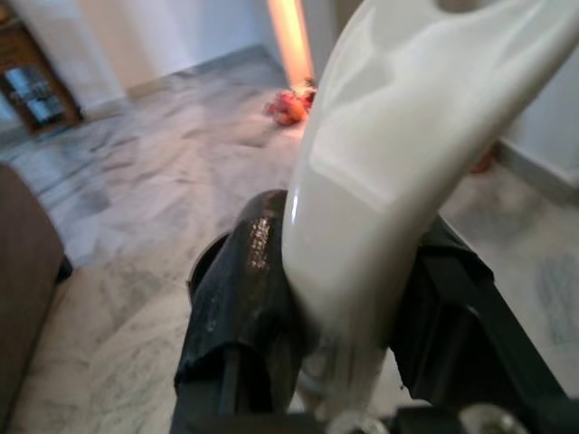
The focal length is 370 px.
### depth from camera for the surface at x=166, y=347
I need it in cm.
98.0

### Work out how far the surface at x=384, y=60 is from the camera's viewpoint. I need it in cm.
7.7

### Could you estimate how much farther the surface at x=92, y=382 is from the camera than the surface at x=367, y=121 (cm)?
87.8

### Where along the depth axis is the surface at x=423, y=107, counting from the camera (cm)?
7.3

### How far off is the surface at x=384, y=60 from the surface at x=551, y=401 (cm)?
7.5

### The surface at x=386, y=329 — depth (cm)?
7.0

